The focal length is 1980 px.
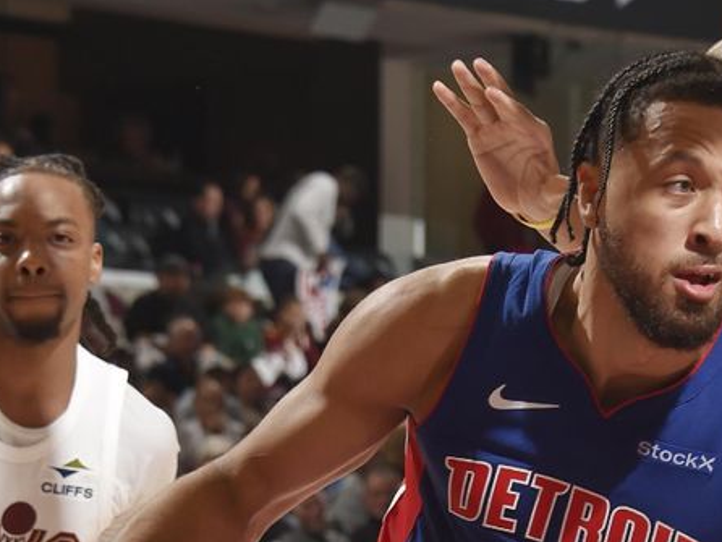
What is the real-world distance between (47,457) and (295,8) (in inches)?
433

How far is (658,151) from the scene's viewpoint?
2.67 m

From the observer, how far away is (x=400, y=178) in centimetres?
1740

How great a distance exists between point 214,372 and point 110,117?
6.69 metres

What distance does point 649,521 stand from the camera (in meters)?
2.68

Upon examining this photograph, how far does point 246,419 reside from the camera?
10.1m

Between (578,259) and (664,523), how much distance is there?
0.42 meters

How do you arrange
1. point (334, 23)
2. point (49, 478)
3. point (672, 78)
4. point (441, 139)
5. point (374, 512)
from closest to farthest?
point (672, 78), point (49, 478), point (374, 512), point (334, 23), point (441, 139)

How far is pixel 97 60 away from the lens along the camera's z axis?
1644 centimetres

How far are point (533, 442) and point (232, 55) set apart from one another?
14.6 meters

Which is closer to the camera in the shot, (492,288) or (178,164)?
(492,288)

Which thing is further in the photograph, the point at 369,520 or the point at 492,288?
the point at 369,520

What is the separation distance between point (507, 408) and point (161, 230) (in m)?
10.4

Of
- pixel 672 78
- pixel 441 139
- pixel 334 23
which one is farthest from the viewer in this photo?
pixel 441 139

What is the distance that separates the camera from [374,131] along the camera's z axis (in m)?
17.3

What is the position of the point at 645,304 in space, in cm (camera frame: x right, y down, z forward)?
(38, 5, 265)

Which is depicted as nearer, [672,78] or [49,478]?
[672,78]

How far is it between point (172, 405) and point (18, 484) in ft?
19.4

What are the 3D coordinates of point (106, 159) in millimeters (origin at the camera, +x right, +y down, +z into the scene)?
(-2031, -889, 15958)

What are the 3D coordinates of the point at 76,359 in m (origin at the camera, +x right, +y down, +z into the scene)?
(-0.62, 0.19, 4.36)

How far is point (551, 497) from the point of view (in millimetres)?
2730

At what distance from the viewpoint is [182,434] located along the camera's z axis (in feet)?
32.3

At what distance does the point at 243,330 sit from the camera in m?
11.4
